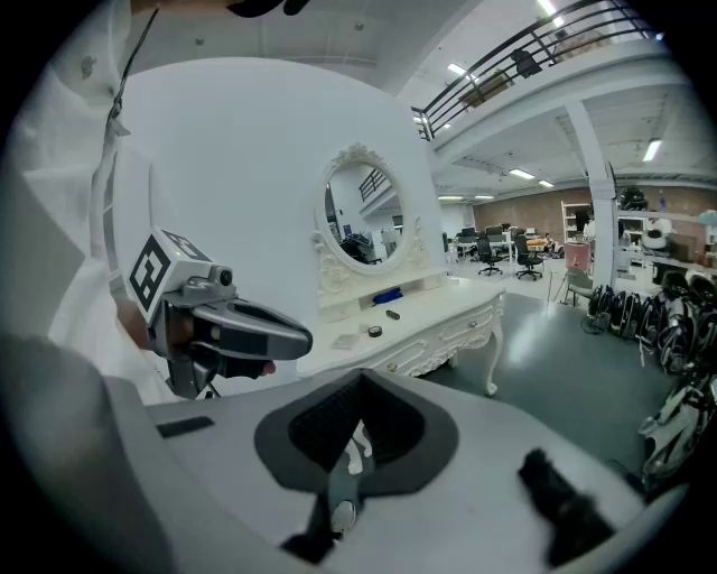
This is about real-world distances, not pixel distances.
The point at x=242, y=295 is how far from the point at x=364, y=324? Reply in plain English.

0.608 metres or so.

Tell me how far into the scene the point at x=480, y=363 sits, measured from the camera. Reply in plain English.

The point at x=480, y=363 sits about 1.153 metres away.

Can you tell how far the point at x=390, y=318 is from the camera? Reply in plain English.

About 0.680 metres from the camera.

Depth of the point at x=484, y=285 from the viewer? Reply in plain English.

About 0.780 metres.

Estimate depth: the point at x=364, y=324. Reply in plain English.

Somewhere near 0.679 metres.

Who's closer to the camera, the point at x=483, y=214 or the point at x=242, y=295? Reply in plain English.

the point at x=242, y=295

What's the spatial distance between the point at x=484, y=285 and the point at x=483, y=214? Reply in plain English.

Roughly 6.196 metres in a straight line.

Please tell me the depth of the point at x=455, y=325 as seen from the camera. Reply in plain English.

Looks like 0.644 metres.

